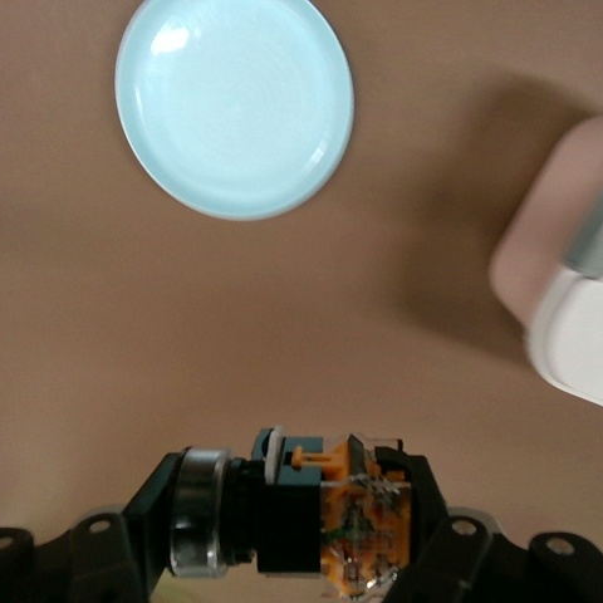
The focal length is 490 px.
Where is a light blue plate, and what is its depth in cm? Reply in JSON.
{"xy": [234, 88], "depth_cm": 39.7}
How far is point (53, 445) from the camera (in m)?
0.52
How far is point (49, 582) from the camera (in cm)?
10.2
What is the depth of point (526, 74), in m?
0.42
